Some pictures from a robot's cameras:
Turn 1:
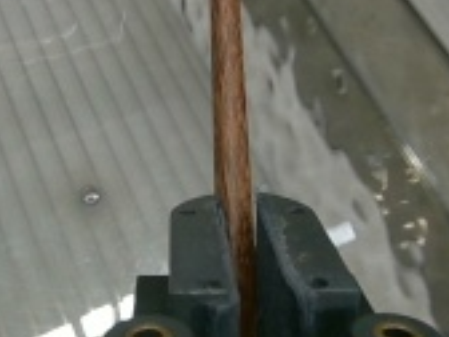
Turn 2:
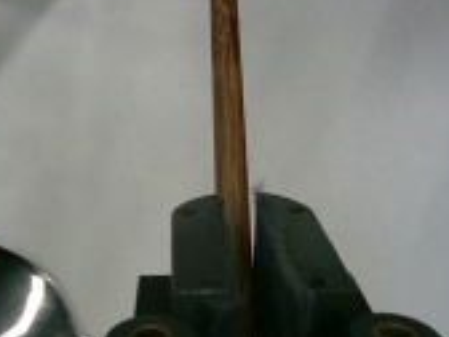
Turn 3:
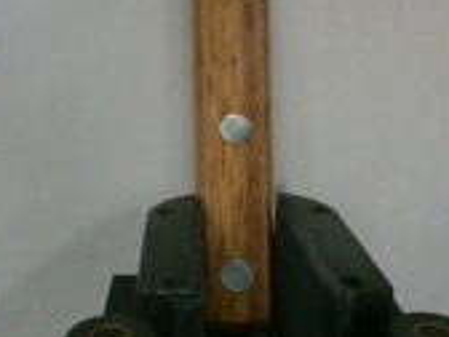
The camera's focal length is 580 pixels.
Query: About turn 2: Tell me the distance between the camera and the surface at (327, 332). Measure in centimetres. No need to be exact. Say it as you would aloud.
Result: Seven centimetres.
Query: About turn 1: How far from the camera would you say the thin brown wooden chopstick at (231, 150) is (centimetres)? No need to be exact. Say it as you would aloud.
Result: Eleven centimetres.
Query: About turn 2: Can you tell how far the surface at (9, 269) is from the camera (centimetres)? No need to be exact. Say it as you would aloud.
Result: Seventeen centimetres.
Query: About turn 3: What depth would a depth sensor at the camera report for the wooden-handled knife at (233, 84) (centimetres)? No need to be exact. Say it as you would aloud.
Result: Ten centimetres.
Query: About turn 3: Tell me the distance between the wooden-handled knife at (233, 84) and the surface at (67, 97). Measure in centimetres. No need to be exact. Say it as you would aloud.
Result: Four centimetres.
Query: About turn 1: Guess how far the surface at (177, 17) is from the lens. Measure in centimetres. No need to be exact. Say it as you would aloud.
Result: Twenty-eight centimetres.
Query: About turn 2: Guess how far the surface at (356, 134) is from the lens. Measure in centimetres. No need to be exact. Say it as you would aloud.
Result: Twenty-two centimetres.
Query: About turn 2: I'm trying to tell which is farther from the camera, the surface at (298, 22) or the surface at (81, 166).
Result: The surface at (298, 22).
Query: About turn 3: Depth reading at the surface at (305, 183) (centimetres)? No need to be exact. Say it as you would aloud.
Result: Twelve centimetres.
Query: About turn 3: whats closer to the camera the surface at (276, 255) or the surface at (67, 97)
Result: The surface at (276, 255).
